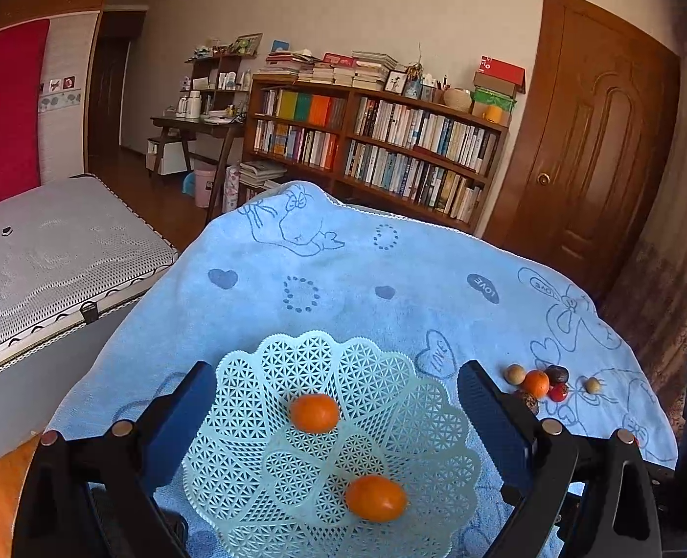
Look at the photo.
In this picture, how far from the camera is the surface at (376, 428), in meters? I'd say 0.249 meters.
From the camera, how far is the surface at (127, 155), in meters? It's 3.494 meters away.
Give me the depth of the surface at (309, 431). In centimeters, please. The camera is 22.4 centimeters from the surface at (309, 431).
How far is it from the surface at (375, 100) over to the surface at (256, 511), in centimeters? Just about 171.2 centimeters.
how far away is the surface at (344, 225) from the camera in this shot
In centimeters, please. 56.9 centimeters, roughly.
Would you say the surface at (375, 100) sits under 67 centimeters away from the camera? no
